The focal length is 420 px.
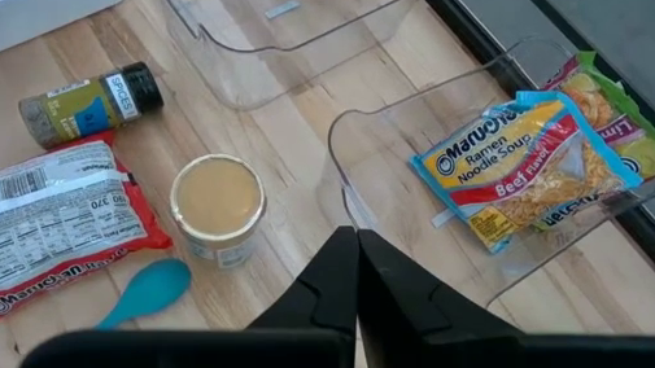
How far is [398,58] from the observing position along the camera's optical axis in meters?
0.478

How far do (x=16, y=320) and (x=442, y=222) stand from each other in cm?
36.7

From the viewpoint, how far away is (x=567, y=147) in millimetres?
340

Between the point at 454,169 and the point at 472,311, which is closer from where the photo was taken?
the point at 472,311

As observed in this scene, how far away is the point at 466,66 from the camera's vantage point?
0.494 meters

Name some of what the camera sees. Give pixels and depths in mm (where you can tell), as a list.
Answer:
- tan-lidded cup (217, 204): 262 mm
- clear bin (422, 134)

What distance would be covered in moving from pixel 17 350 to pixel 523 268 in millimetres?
434

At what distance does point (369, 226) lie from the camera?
398 mm

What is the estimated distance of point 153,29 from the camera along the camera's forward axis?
1.400ft

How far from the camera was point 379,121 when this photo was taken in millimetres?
442

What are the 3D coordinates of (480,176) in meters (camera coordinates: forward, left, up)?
(0.371, -0.134, 0.006)

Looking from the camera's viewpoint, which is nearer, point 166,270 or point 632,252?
point 166,270

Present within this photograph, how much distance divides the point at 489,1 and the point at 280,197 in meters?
1.886

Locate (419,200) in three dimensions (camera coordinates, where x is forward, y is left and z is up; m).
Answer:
(0.420, -0.091, -0.016)

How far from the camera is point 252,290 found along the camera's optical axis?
13.98 inches

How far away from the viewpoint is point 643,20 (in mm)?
2052

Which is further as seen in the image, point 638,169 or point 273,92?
point 273,92

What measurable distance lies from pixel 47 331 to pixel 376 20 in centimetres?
38.9
